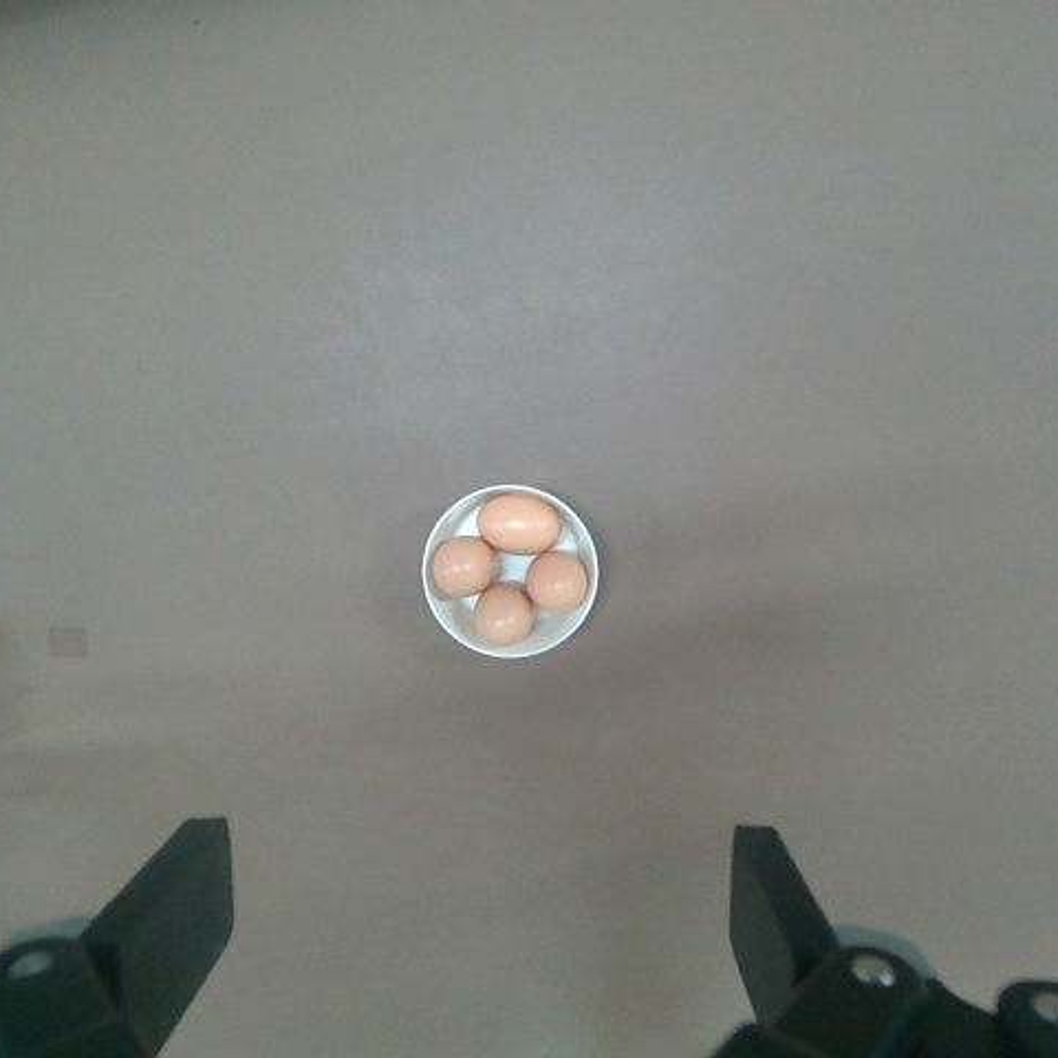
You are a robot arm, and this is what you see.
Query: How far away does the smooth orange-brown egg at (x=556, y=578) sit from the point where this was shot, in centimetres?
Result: Looking through the camera, the smooth orange-brown egg at (x=556, y=578) is about 57.3 cm away.
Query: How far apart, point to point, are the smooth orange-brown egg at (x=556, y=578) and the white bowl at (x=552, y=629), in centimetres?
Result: The real-world distance between the smooth orange-brown egg at (x=556, y=578) and the white bowl at (x=552, y=629) is approximately 3.7 cm.
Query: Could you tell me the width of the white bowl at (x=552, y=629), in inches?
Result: Edge to edge, the white bowl at (x=552, y=629) spans 4.7 in.
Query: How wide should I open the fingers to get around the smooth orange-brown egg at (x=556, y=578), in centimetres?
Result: Side to side, the width of the smooth orange-brown egg at (x=556, y=578) is about 4.1 cm.
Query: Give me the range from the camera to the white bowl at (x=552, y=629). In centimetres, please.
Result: The range from the camera to the white bowl at (x=552, y=629) is 58.4 cm.
